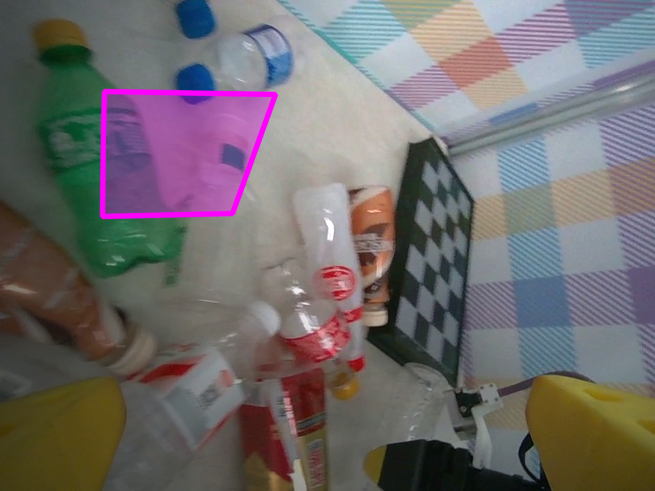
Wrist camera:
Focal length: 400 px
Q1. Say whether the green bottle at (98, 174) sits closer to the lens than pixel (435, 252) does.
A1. yes

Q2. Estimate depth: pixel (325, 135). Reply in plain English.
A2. Pixel (325, 135) sits about 50.5 centimetres away.

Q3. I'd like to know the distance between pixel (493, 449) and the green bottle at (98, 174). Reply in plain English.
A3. About 76.5 centimetres.

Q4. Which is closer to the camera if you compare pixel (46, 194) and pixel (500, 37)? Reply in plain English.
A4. Should be pixel (46, 194).

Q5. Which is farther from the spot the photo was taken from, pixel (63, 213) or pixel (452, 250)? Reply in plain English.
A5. Pixel (452, 250), it's more distant.

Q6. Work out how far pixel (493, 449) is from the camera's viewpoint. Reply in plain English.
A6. It's 71.3 centimetres away.

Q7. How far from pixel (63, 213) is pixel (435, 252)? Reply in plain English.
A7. It's about 47.4 centimetres.

